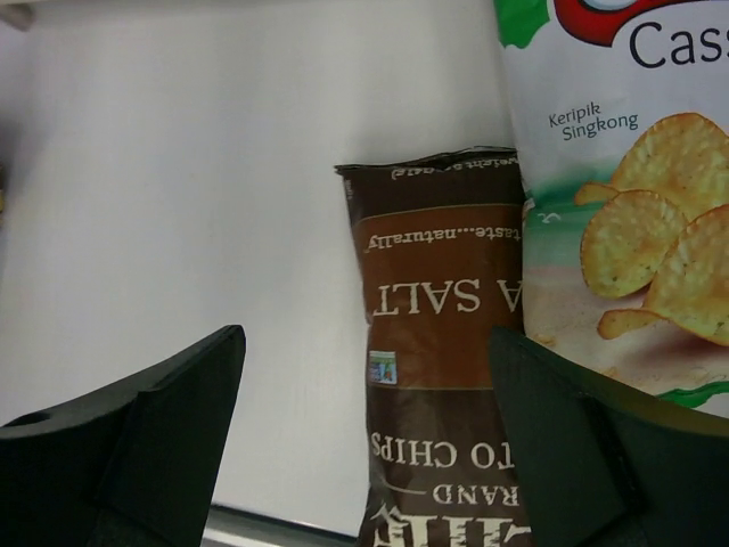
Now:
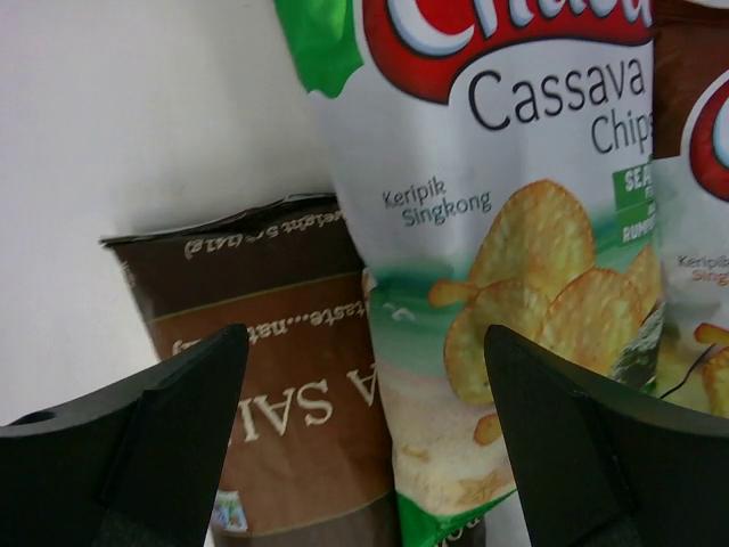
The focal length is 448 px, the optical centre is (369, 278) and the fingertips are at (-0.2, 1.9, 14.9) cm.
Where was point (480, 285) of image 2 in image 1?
[620, 189]
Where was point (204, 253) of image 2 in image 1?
[405, 177]
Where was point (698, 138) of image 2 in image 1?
out of view
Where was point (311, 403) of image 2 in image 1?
[464, 295]
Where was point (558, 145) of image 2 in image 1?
[714, 85]
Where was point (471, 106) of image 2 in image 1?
[630, 48]
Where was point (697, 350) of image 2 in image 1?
out of view
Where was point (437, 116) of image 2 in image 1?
[601, 56]
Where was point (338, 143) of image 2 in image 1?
[521, 81]
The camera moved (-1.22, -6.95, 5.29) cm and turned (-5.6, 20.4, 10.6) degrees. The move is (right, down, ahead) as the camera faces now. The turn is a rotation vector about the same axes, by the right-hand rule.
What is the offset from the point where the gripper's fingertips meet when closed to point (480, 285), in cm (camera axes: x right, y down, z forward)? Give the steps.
Match in image 1: (620, 189)
Lens distortion: small
Without the rotation = (620, 189) rotated by (5.6, -20.4, -10.6) degrees = (422, 128)
Shift in y = 128 - 285 = -157 px
Pixels from centre = 128 - 278 = -150 px
Depth = (focal length × move down - pixels from centre × move ahead) / shift = (448 × (-6.95) - (-150) × 5.29) / (-157) = (-3113.6 - (-793.5)) / (-157) = -2320.1 / (-157) = 14.8 cm
Right of the camera = (x - centre x) × depth / focal length = (480 - 369) × 14.8 / 448 = 3.7 cm
Down from the camera = (y - centre y) × depth / focal length = (285 - 278) × 14.8 / 448 = 0.2 cm
From the fingertips = (right, down, depth) - fingertips = (3.7, 0.2, 14.8) - (-0.2, 1.9, 14.9) = (3.9, -1.7, -0.1) cm
Would the fingertips close on that exact spot? maybe
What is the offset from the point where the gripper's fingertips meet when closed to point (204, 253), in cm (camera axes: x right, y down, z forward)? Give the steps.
Match in image 1: (405, 177)
Lens distortion: small
Without the rotation = (405, 177) rotated by (5.6, -20.4, -10.6) degrees = (216, 134)
Shift in y = 134 - 253 = -119 px
Pixels from centre = 134 - 278 = -144 px
Depth = (focal length × move down - pixels from centre × move ahead) / shift = (448 × (-6.95) - (-144) × 5.29) / (-119) = (-3113.6 - (-761.76)) / (-119) = -2351.84 / (-119) = 19.8 cm
Right of the camera = (x - centre x) × depth / focal length = (204 - 369) × 19.8 / 448 = -7.3 cm
Down from the camera = (y - centre y) × depth / focal length = (253 - 278) × 19.8 / 448 = -1.1 cm
From the fingertips = (right, down, depth) - fingertips = (-7.3, -1.1, 19.8) - (-0.2, 1.9, 14.9) = (-7.1, -3.0, 4.9) cm
Would the fingertips close on that exact spot? no
